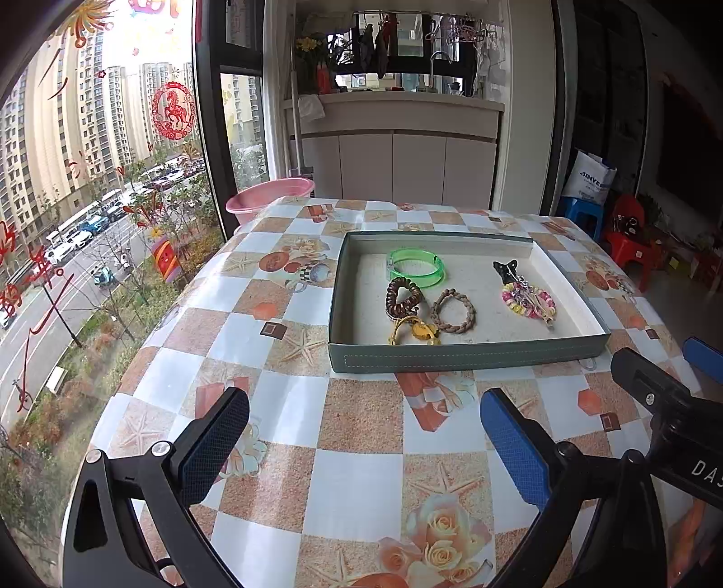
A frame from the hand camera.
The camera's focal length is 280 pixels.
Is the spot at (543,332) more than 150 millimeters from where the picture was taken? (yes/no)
Yes.
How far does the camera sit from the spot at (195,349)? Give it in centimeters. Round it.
24 centimeters or so.
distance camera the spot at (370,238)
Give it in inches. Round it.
Roughly 15 inches.
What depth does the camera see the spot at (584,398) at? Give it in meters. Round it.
Maybe 0.19 meters.
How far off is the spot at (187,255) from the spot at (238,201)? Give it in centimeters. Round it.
About 35 centimeters.
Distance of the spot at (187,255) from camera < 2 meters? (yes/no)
Yes.
